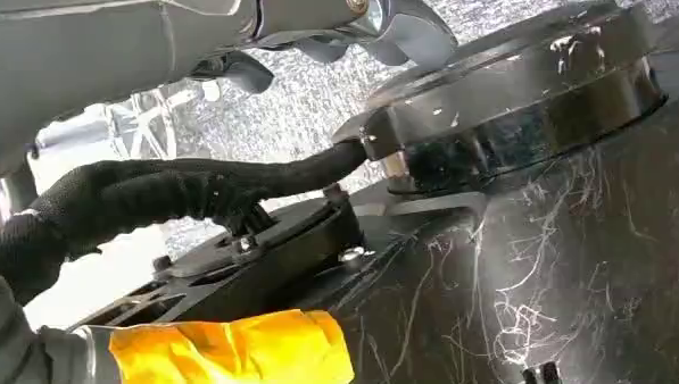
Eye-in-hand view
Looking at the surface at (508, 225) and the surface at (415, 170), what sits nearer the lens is the surface at (508, 225).
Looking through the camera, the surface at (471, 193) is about 0.140 metres away.
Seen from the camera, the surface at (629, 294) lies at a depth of 0.136 metres.
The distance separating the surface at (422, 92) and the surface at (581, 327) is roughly 0.080 metres.
